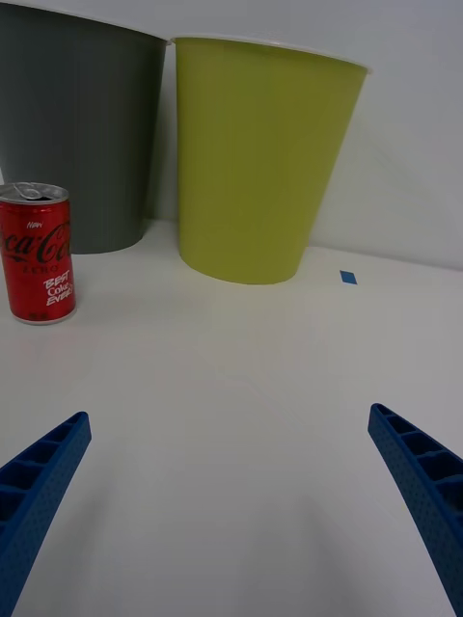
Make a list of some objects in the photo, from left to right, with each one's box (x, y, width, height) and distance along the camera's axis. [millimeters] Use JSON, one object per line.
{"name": "red soda can", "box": [0, 182, 75, 142], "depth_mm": 269}
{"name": "dark gray bin", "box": [0, 4, 166, 249], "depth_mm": 353}
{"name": "yellow-green bin", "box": [175, 36, 193, 247], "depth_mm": 344}
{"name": "blue tape piece", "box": [340, 271, 17, 13], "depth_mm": 504}

